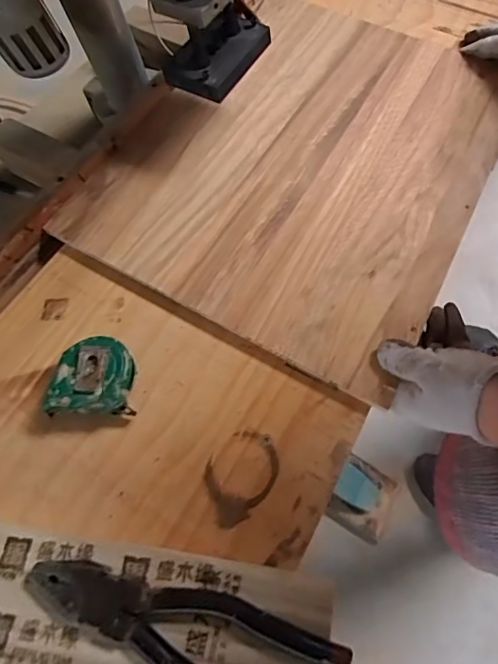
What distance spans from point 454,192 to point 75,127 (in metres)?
0.52

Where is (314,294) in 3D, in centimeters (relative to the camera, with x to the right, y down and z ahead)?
(5.7, -3.5, 42.8)

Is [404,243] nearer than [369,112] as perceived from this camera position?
Yes

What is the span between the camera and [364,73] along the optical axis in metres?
0.50

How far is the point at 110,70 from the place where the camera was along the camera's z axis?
53.0 cm

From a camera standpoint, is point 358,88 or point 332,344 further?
point 358,88

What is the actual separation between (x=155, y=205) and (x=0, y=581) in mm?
296

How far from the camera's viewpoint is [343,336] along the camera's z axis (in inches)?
16.19

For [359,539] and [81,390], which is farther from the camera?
[359,539]

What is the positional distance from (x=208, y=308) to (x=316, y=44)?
0.35 m

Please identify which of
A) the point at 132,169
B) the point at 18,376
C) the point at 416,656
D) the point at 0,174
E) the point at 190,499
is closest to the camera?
the point at 190,499

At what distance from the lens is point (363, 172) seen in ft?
1.53

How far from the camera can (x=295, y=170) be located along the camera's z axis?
47.1 cm

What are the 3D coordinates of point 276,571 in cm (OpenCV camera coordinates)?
(2.2, 15.2, 37.4)

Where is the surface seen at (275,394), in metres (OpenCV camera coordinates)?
(0.023, 0.045, 0.419)

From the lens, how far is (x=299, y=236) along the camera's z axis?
448mm

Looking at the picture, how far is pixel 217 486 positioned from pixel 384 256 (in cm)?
22.7

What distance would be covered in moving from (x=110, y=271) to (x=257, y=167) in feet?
0.56

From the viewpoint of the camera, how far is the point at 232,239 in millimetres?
456

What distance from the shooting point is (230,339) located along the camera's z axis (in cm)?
43.9

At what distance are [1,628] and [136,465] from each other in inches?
4.40

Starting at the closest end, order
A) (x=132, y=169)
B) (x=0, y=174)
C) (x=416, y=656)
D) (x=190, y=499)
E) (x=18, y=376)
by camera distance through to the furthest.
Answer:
(x=190, y=499), (x=18, y=376), (x=132, y=169), (x=0, y=174), (x=416, y=656)

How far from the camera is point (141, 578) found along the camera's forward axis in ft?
1.23
